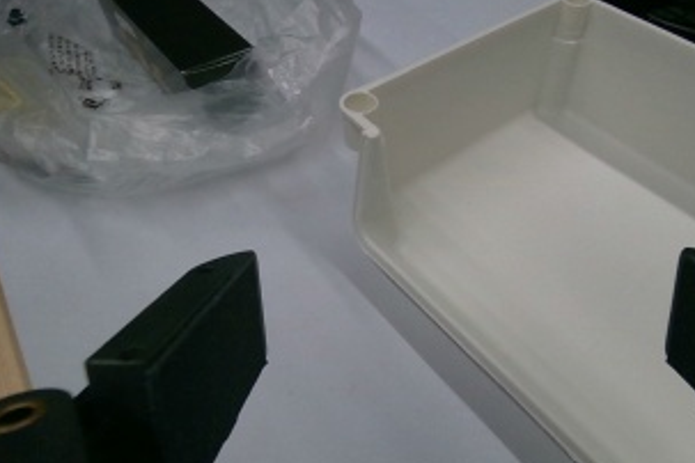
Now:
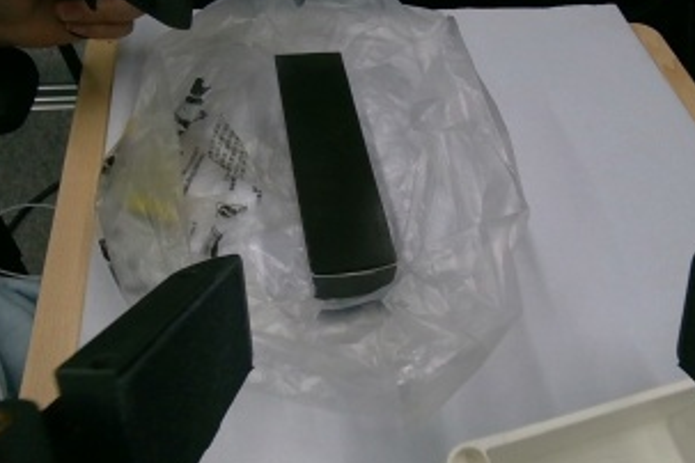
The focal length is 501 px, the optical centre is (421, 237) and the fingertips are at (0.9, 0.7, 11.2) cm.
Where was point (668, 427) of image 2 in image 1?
[535, 116]
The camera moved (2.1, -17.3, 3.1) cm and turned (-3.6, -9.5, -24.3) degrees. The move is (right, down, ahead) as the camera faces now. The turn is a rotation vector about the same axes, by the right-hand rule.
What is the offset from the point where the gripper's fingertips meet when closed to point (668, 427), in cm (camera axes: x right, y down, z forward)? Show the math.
Same point in image 1: (535, 116)
Lens distortion: small
With the camera's turn undone = (535, 116) rotated by (3.6, 9.5, 24.3) degrees = (677, 155)
Disparity in y = 155 - 427 = -272 px
Pixels from centre = 155 - 237 = -82 px
Depth = (focal length * move down - pixels from centre * move ahead) / disparity = (501 * (-17.3) - (-82) * 3.1) / (-272) = (-8667.3 - (-254.2)) / (-272) = -8413.1 / (-272) = 30.9 cm
Right of the camera: about 15.4 cm
Down from the camera: about 11.9 cm
From the fingertips = (right, down, depth) - fingertips = (15.4, 11.9, 30.9) - (0.9, 0.7, 11.2) = (14.5, 11.2, 19.7) cm
If I closed now, would that point be between the fingertips? no
